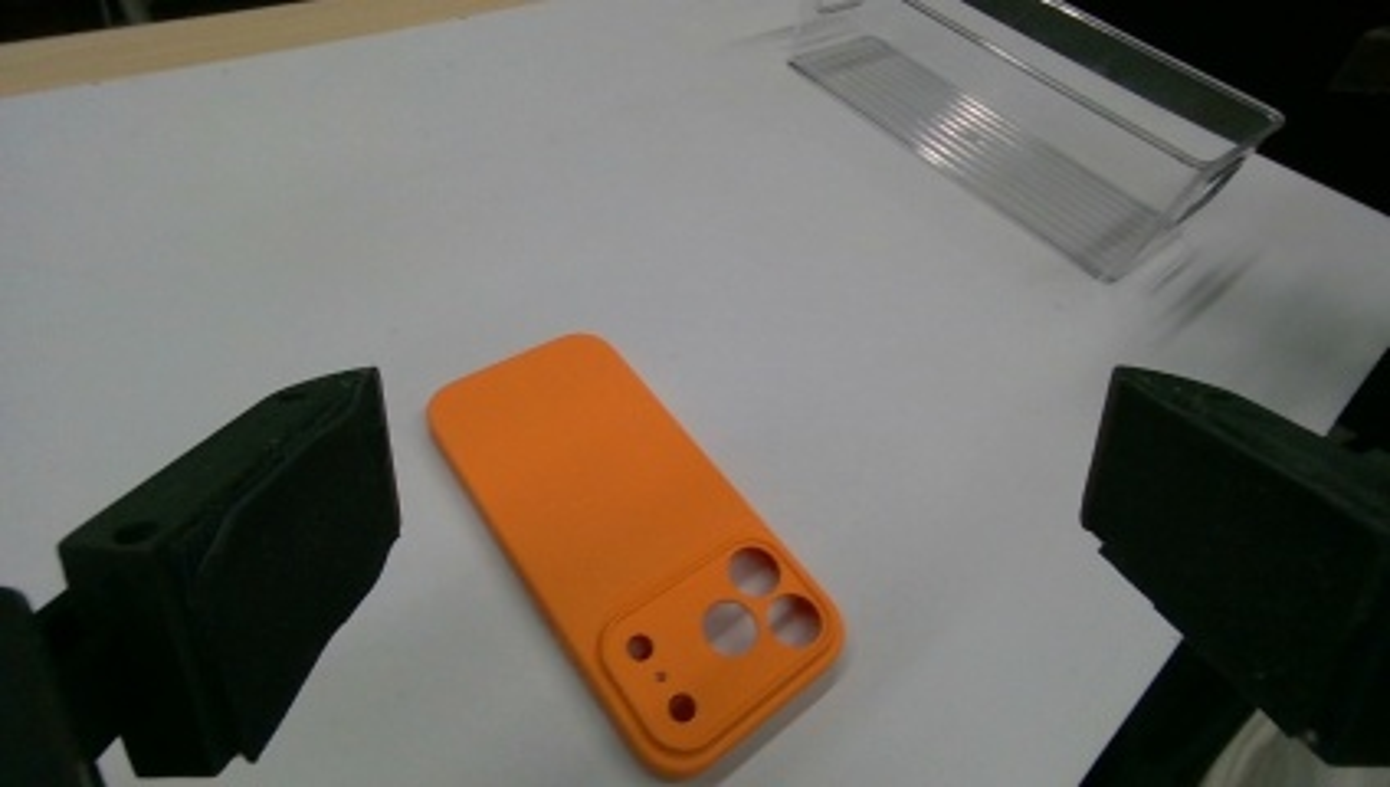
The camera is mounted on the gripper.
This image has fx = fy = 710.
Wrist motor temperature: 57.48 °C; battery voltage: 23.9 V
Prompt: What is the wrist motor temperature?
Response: The wrist motor temperature is 57.48 °C.

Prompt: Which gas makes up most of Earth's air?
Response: Nitrogen gas

Prompt: Which one is closer up, the case located at (634, 532) or the tray located at (1050, 132)?
Response: The case

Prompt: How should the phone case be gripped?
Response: Grip it gently across its long side edges so it doesn't bend.

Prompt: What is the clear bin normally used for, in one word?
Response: Storage

Prompt: Set the gripper width for the case located at (634, 532): how wide is it?
Response: About 7.6 cm

Prompt: What's the biggest dimension of the case located at (634, 532)?
Response: About 15.3 cm

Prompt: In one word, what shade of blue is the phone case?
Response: Orange

